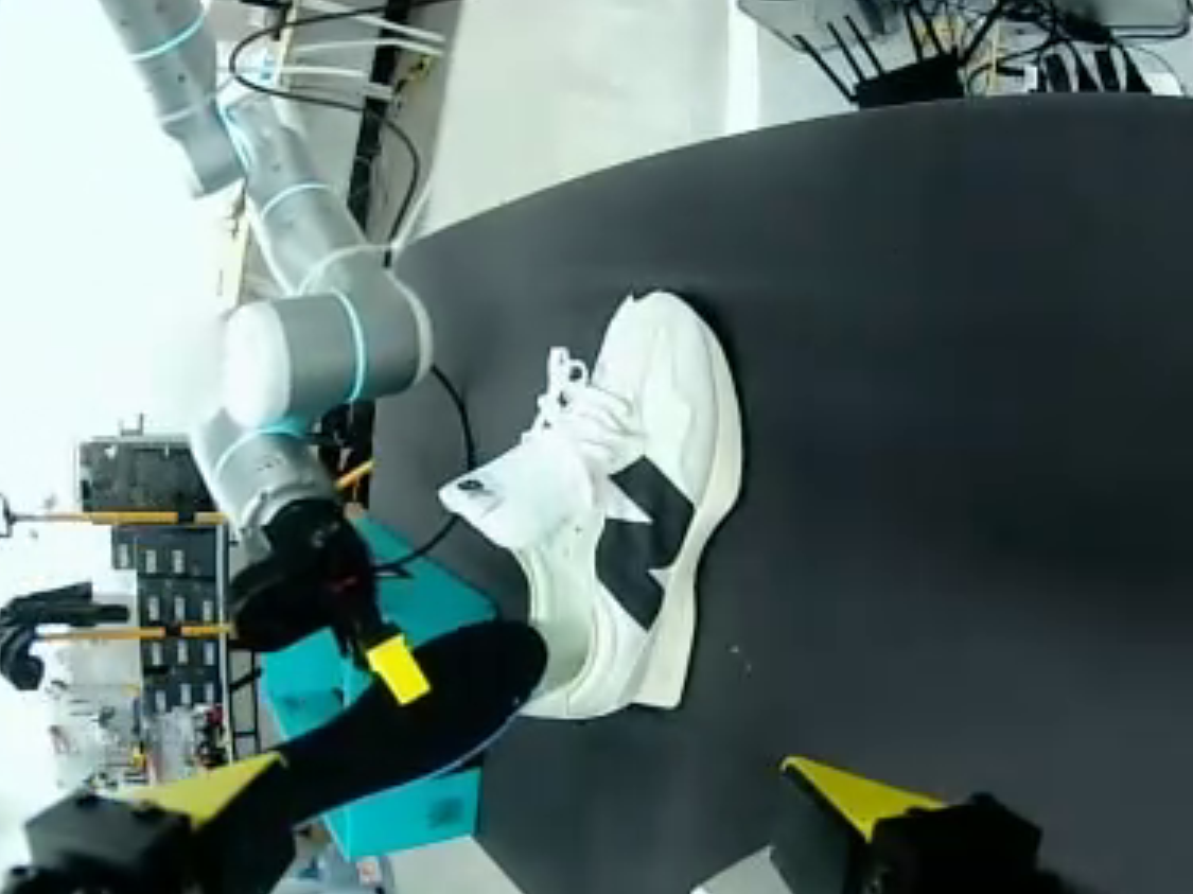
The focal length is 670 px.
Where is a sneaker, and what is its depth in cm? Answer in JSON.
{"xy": [621, 504], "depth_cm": 40.2}
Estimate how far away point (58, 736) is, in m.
2.925
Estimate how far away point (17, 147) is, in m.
2.119
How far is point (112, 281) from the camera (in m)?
2.594
